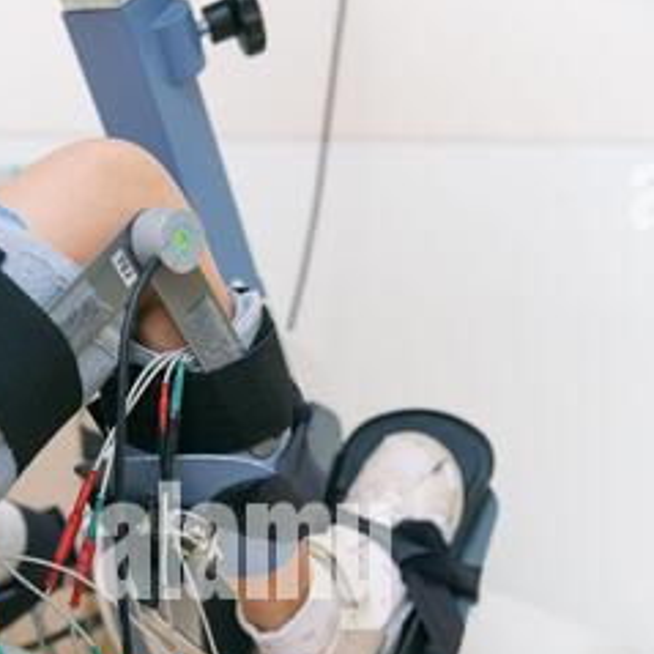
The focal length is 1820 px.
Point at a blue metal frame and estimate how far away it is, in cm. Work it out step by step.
Position in the image: (162, 105)
Edge pixels: (116, 9), (253, 285)
Apparent size = √((253 − 116)² + (285 − 9)²) = 308 px
Actual size ≈ 28.0 cm
Depth = focal length × actual size ÷ apparent size = 1820 × 28.0 ÷ 308 = 165.5 cm
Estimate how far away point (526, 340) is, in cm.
216.8
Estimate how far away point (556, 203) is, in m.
2.094
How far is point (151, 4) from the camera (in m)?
1.621
